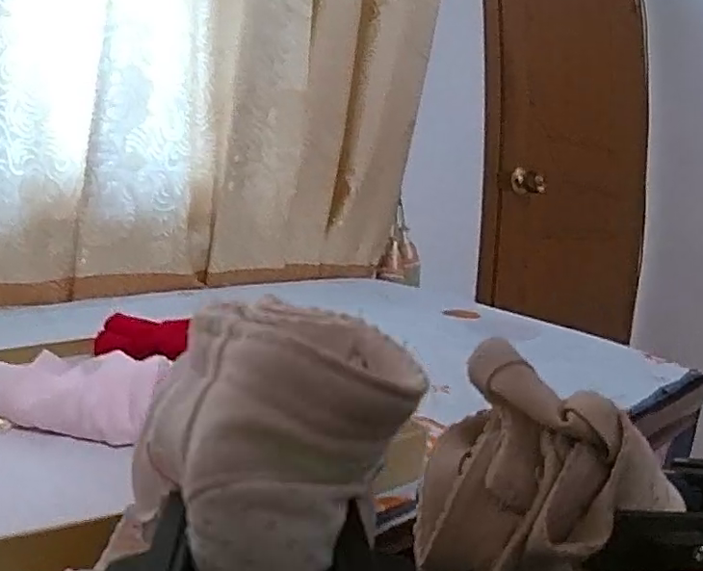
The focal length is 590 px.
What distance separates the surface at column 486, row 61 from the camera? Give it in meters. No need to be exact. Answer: around 1.19m
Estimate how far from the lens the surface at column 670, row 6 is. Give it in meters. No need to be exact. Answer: around 1.64m
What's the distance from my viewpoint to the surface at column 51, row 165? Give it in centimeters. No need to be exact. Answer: around 64cm
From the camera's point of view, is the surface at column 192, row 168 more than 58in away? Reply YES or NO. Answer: NO
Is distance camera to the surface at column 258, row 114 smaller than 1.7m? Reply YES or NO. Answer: YES
